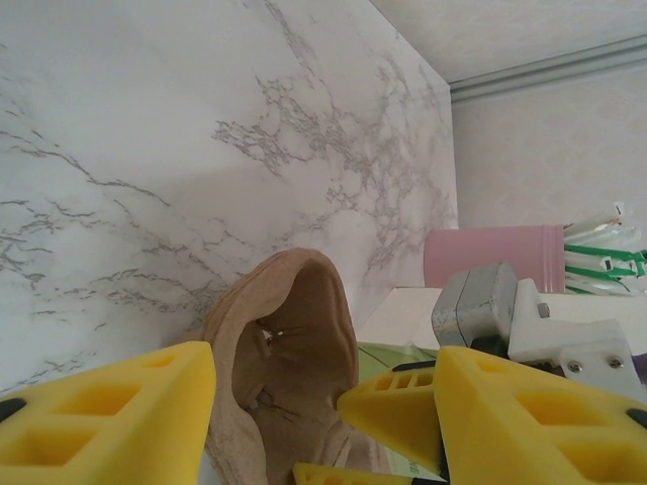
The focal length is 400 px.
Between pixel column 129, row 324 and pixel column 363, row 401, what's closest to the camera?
Pixel column 129, row 324.
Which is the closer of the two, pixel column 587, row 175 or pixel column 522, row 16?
Pixel column 522, row 16.
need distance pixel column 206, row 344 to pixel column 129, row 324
95 mm.
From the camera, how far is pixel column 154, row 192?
178 mm.
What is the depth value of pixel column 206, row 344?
88 mm.
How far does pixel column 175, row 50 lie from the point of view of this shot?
190 mm.
